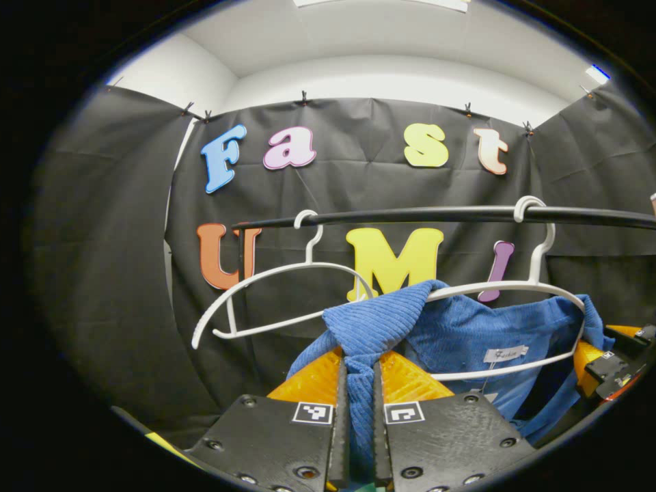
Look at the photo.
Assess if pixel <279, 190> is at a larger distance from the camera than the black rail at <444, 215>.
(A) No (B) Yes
(B) Yes

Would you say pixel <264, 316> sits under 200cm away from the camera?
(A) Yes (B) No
(A) Yes

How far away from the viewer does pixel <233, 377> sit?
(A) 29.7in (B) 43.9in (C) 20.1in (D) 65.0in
(A) 29.7in

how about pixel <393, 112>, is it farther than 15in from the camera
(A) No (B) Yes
(B) Yes

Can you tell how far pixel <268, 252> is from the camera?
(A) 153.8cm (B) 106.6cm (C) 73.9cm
(C) 73.9cm

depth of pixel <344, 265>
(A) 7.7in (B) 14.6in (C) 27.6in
(C) 27.6in

